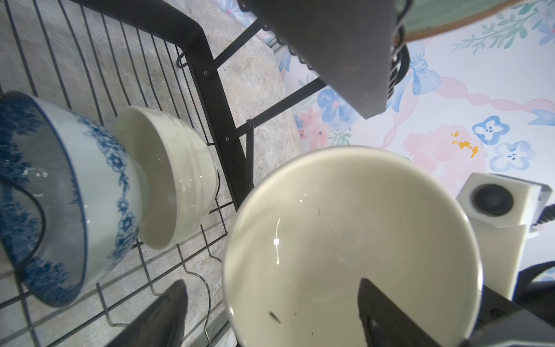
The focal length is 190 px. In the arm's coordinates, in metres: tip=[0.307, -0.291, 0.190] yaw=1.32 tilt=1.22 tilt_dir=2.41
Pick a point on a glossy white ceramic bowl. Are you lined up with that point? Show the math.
Glossy white ceramic bowl: at (168, 151)
Where the gripper would land, going straight down: (244, 291)
Error right in the image ~ -0.042 m
Error up in the image ~ 0.080 m
Image right, in the arm's axes = (cos(yaw), sin(yaw)) = (cos(1.32), sin(1.32)) = (0.248, 0.969)
Image up, in the arm's axes = (-sin(yaw), cos(yaw)) = (-0.969, 0.248)
Move = error right * image right + error up * image up = -0.042 * (0.248, 0.969) + 0.080 * (-0.969, 0.248) = (-0.088, -0.021) m
Target = tip + move = (0.307, -0.291) + (-0.088, -0.021) = (0.219, -0.312) m
Length of the move = sqrt((-0.088)**2 + (-0.021)**2) = 0.090 m
Lined up (within 0.02 m)? 0.090 >= 0.02, so no
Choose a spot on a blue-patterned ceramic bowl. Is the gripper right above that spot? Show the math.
Blue-patterned ceramic bowl: at (72, 210)
Where the gripper would land, going straight down: (244, 291)
Error right in the image ~ -0.065 m
Error up in the image ~ 0.056 m
Image right, in the arm's axes = (cos(yaw), sin(yaw)) = (cos(1.32), sin(1.32)) = (0.248, 0.969)
Image up, in the arm's axes = (-sin(yaw), cos(yaw)) = (-0.969, 0.248)
Move = error right * image right + error up * image up = -0.065 * (0.248, 0.969) + 0.056 * (-0.969, 0.248) = (-0.070, -0.049) m
Target = tip + move = (0.307, -0.291) + (-0.070, -0.049) = (0.237, -0.340) m
Length of the move = sqrt((-0.070)**2 + (-0.049)**2) = 0.085 m
Lined up (within 0.02 m)? 0.085 >= 0.02, so no
